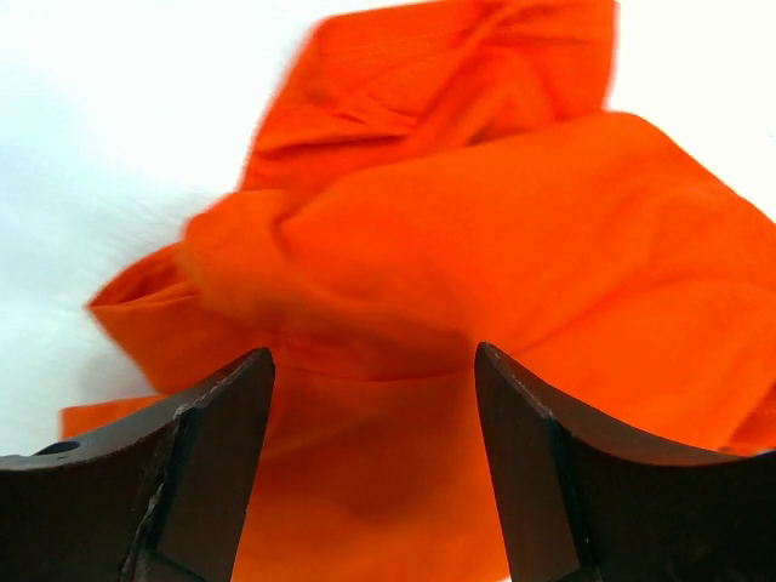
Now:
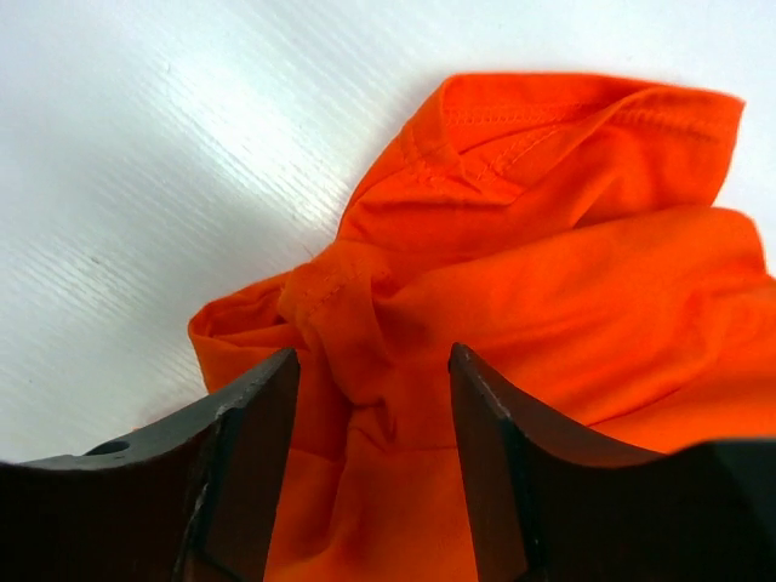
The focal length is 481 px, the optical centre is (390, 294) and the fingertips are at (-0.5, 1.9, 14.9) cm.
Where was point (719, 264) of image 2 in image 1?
[634, 168]
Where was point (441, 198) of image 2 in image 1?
[333, 136]
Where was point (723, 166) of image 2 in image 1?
[606, 69]
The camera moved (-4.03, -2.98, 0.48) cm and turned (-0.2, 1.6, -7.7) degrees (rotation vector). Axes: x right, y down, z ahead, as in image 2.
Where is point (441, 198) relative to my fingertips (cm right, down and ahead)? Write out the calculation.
Match in image 1: (333, 136)
Lens distortion: small
Corrected for the turn = (333, 136) rotated by (0.2, -1.6, 7.7) degrees = (341, 127)
Shift in x = 341 - 441 = -100 px
Pixels from centre = 341 - 390 = -49 px
Depth = (focal length × move right - pixels from centre × move ahead) / shift = (481 × (-4.03) - (-49) × 0.48) / (-100) = (-1938.43 - (-23.52)) / (-100) = -1914.91 / (-100) = 19.1 cm
Right of the camera = (x - centre x) × depth / focal length = (441 - 390) × 19.1 / 481 = 2.0 cm
Down from the camera = (y - centre y) × depth / focal length = (198 - 294) × 19.1 / 481 = -3.8 cm
From the fingertips = (right, down, depth) - fingertips = (2.0, -3.8, 19.1) - (-0.5, 1.9, 14.9) = (2.5, -5.7, 4.2) cm
Between the fingers? no
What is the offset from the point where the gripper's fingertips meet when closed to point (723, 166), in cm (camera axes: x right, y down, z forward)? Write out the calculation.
Match in image 1: (606, 69)
Lens distortion: small
Corrected for the turn = (606, 69) rotated by (0.2, -1.6, 7.7) degrees = (618, 100)
Shift in x = 618 - 723 = -105 px
Pixels from centre = 618 - 390 = 228 px
Depth = (focal length × move right - pixels from centre × move ahead) / shift = (481 × (-4.03) - 228 × 0.48) / (-105) = (-1938.43 - 109.44) / (-105) = -2047.87 / (-105) = 19.5 cm
Right of the camera ≈ 13.7 cm
Down from the camera ≈ -5.3 cm
From the fingertips = (right, down, depth) - fingertips = (13.7, -5.3, 19.5) - (-0.5, 1.9, 14.9) = (14.2, -7.2, 4.6) cm
Between the fingers? no
